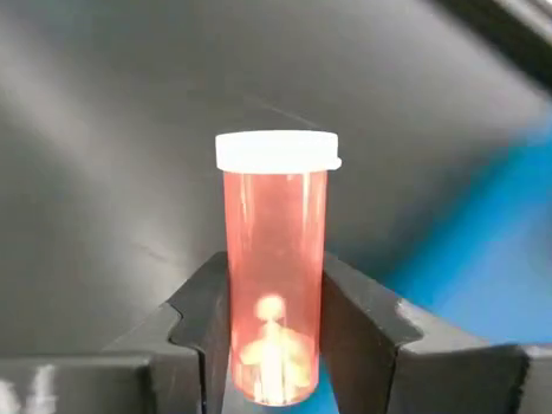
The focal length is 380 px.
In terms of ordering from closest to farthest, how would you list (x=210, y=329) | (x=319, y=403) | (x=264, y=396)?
(x=210, y=329) → (x=264, y=396) → (x=319, y=403)

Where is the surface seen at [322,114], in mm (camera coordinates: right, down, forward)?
(27, -55, 230)

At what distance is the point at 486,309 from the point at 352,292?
169mm

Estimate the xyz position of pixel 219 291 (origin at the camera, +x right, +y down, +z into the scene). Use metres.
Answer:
(-0.012, 0.017, 0.078)

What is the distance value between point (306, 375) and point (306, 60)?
7.59 inches

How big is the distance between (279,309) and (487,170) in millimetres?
188

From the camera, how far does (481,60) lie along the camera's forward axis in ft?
0.76

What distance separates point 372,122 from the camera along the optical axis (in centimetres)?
22.9

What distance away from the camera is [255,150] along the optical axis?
76mm

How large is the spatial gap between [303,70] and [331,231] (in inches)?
3.84

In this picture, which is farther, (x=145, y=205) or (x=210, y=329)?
(x=145, y=205)

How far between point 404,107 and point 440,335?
0.617 ft

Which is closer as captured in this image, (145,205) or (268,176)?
(268,176)

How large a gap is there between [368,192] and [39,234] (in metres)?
0.20

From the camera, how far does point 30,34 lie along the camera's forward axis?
239 millimetres

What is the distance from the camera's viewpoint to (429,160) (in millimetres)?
226

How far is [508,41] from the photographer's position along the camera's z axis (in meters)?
0.23

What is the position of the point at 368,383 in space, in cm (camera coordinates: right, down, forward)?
(1.7, 3.3, 7.4)

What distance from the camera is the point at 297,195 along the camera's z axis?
77 mm

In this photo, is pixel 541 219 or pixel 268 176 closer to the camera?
pixel 268 176

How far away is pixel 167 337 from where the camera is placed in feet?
0.20

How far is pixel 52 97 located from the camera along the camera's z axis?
0.23m

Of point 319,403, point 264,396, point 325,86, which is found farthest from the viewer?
point 325,86
